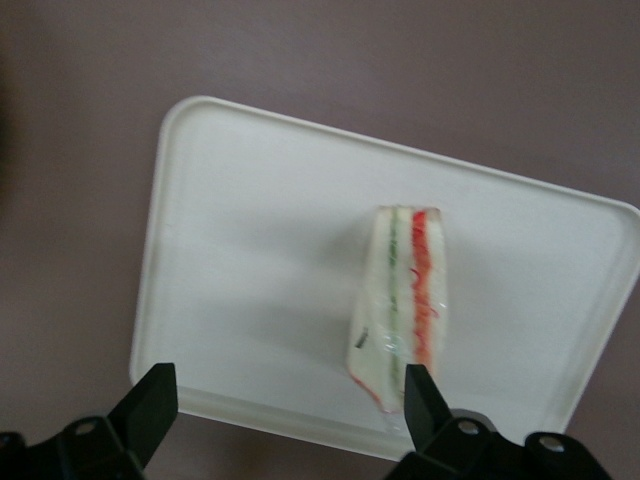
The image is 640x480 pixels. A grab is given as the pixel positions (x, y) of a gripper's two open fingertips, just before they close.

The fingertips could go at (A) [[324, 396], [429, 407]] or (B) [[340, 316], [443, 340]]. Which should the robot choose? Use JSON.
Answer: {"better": "B", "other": "off_balance"}

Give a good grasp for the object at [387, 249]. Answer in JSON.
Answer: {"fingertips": [[344, 299], [450, 320]]}

